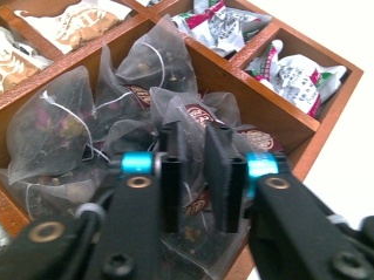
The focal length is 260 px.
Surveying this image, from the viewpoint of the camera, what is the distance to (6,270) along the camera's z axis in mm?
47

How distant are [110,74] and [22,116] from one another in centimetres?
4.8

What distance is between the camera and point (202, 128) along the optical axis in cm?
11.1

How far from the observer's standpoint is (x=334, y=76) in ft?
0.55

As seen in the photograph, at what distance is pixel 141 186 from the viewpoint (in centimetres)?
6.9

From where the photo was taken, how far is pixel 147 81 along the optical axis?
0.450 feet

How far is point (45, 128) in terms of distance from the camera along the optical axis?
0.11 meters

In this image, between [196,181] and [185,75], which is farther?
[185,75]

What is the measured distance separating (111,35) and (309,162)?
127 mm

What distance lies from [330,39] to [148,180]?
27.9 centimetres

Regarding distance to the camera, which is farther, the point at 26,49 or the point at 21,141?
the point at 26,49

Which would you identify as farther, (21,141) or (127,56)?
(127,56)

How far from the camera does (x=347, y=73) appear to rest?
0.17 m

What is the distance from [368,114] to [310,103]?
0.375ft

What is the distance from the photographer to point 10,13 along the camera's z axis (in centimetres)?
14.1

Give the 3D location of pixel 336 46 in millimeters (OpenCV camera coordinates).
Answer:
(151, -95, 266)

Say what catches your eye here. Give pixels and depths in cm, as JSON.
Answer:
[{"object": "pyramid tea bag", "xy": [189, 119], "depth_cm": 11.9}]

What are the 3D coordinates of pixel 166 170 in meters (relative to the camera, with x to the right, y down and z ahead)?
(-0.006, 0.010, 0.080)
